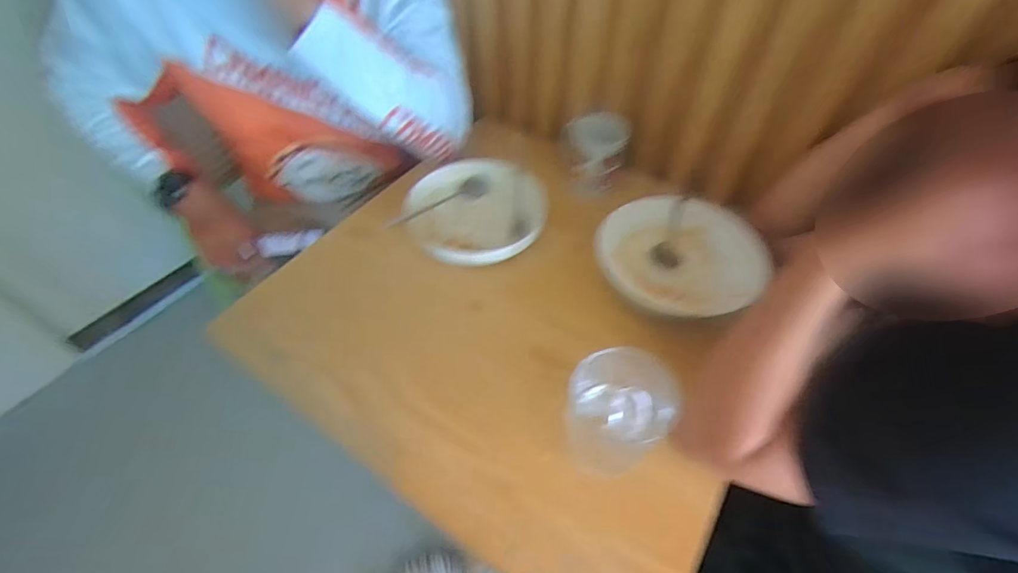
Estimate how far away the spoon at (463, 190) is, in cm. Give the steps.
Edges: (390, 222), (489, 188)
Real span across the view ~ 15.4 cm
Span in the image = sqrt((489 - 390)**2 + (222 - 188)**2) = 105 px
Focal length ~ 450 px
Depth = focal length * real span / span in the image = 450 * 15.4 / 105 = 66.0 cm
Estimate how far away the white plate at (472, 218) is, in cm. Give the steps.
Edges: (400, 213), (547, 213)
Real span across the view ~ 21.8 cm
Span in the image = 547 - 400 = 147 px
Depth = focal length * real span / span in the image = 450 * 21.8 / 147 = 66.7 cm
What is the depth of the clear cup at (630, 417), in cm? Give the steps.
Edges: (621, 346), (621, 471)
Real span across the view ~ 12.6 cm
Span in the image = 471 - 346 = 125 px
Depth = focal length * real span / span in the image = 450 * 12.6 / 125 = 45.4 cm
